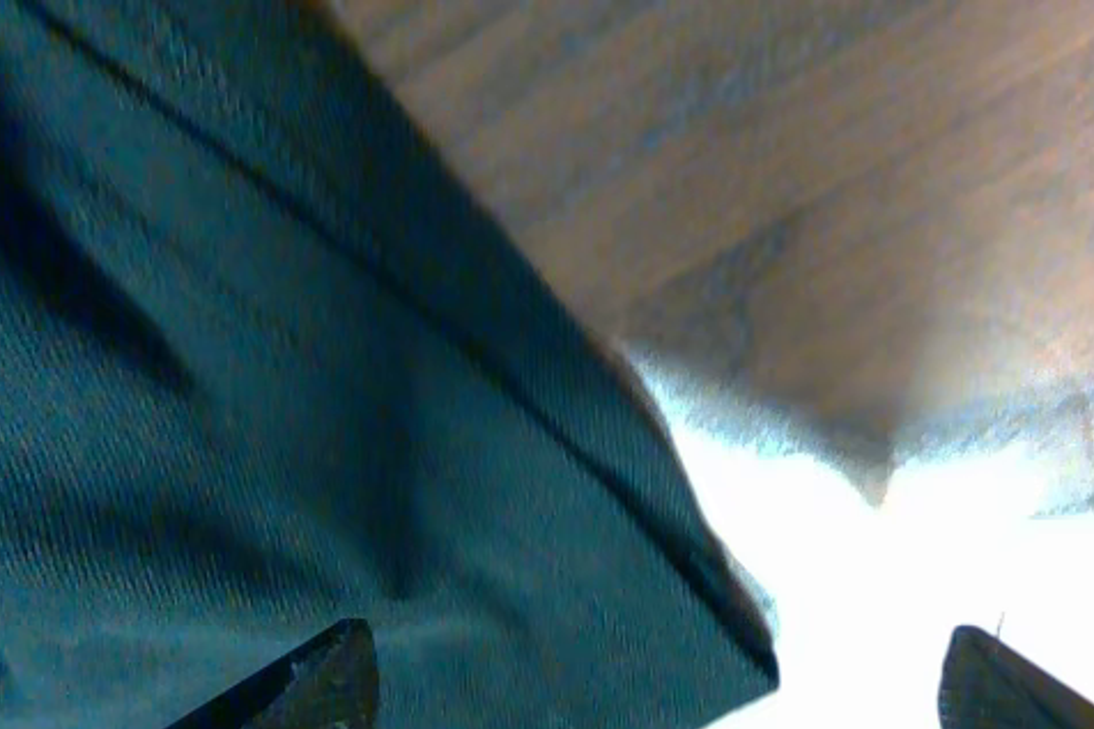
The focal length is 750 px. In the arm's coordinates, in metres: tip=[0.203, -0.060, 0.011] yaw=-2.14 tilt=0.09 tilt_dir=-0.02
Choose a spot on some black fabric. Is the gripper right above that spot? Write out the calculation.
Black fabric: at (290, 426)
Going straight down, the gripper lands at: (667, 571)
Gap right in the image ~ -0.059 m
Gap up in the image ~ 0.023 m
Image right, in the arm's axes = (cos(yaw), sin(yaw)) = (cos(-2.14), sin(-2.14)) = (-0.539, -0.842)
Image up, in the arm's axes = (-sin(yaw), cos(yaw)) = (0.842, -0.539)
Move = gap right * image right + gap up * image up = -0.059 * (-0.539, -0.842) + 0.023 * (0.842, -0.539) = (0.051, 0.037) m
New position = tip + move = (0.203, -0.060) + (0.051, 0.037) = (0.254, -0.023) m
Distance to move = sqrt(0.051**2 + 0.037**2) = 0.063 m
Lined up (within 0.02 m)? 0.063 >= 0.02, so no
